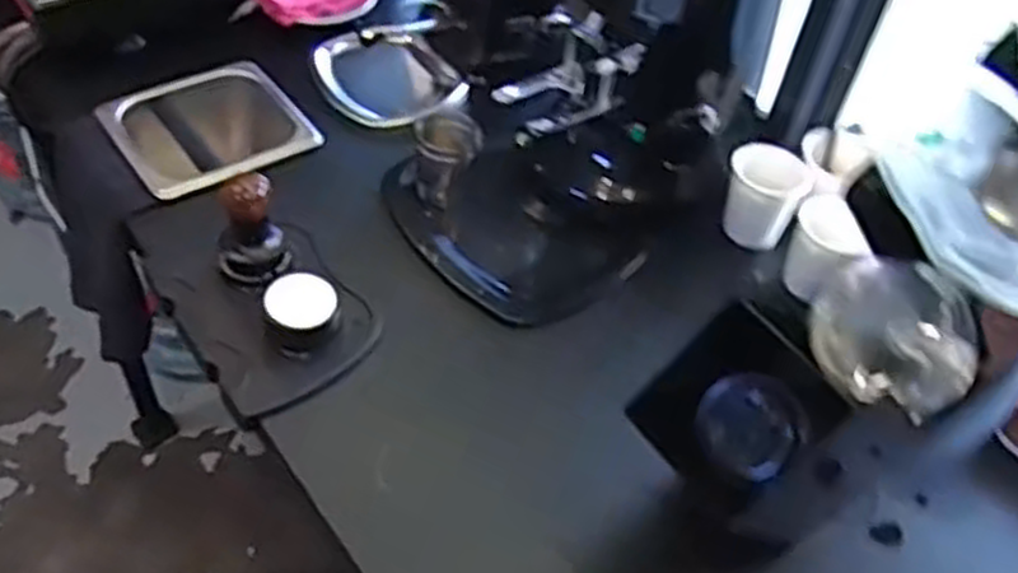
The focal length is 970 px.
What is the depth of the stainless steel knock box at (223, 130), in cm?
101.8
